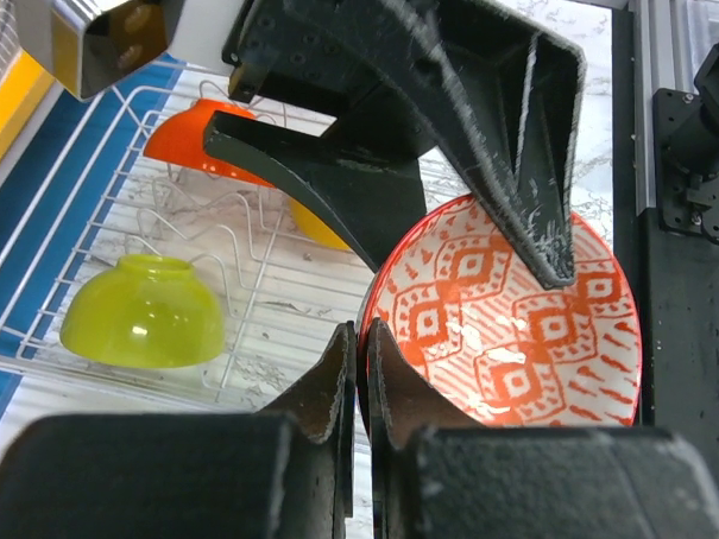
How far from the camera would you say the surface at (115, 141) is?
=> That's 49.1 cm.
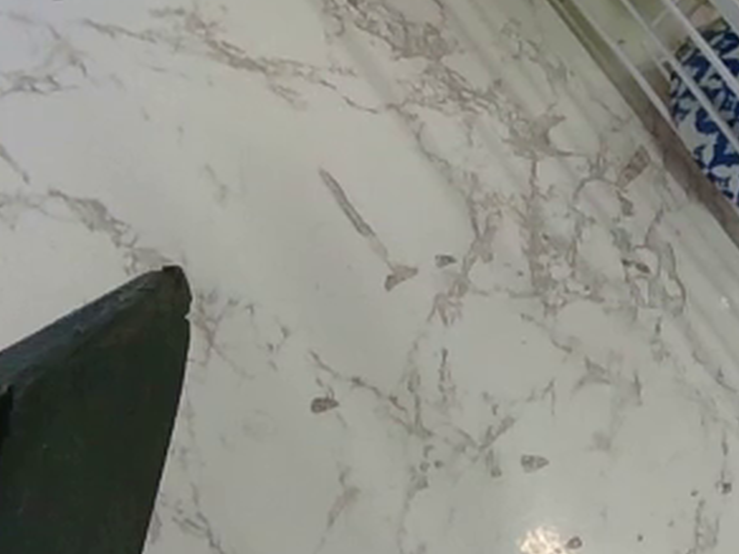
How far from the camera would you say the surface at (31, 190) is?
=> That's 40.5 cm.
